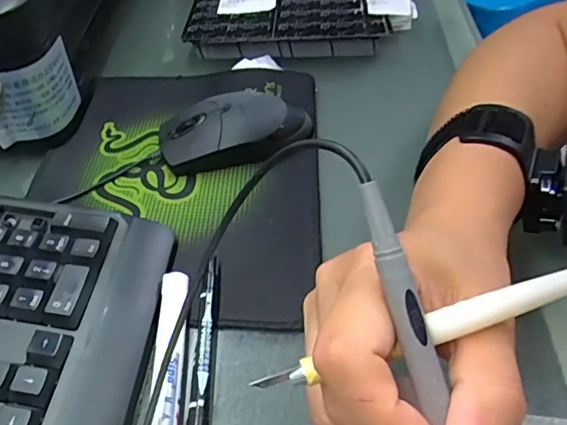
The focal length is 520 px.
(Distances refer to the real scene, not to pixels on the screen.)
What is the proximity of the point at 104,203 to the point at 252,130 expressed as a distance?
118 millimetres

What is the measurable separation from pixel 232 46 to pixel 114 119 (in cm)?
13.1

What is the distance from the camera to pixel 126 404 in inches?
9.95

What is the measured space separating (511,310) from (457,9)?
468 millimetres

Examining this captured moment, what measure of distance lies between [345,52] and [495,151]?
24.1cm

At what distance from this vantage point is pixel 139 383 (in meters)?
0.264

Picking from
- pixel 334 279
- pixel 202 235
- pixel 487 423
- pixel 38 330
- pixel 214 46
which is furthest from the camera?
pixel 214 46

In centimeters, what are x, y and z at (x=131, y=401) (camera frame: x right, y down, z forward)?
(-7.6, 9.4, 25.5)

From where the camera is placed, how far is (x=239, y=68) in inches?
18.30

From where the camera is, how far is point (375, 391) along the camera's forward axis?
0.162m

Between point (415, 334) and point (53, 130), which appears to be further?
point (53, 130)

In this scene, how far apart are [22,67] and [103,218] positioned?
0.132m

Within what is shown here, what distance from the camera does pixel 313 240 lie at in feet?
1.100

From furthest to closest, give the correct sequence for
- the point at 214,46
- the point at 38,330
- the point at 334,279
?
the point at 214,46, the point at 38,330, the point at 334,279

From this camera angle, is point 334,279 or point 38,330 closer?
point 334,279

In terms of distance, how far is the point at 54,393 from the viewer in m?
0.243

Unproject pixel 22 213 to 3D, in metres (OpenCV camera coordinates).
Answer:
(-0.166, 0.001, 0.313)

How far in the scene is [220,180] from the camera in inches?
14.78

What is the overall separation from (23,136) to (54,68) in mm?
58

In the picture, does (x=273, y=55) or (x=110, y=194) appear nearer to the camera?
(x=110, y=194)

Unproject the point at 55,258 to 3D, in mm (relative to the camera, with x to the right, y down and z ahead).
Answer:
(-130, 26, 284)

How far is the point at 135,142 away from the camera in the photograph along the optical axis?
403 mm

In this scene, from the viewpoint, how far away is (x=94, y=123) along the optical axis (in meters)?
0.422
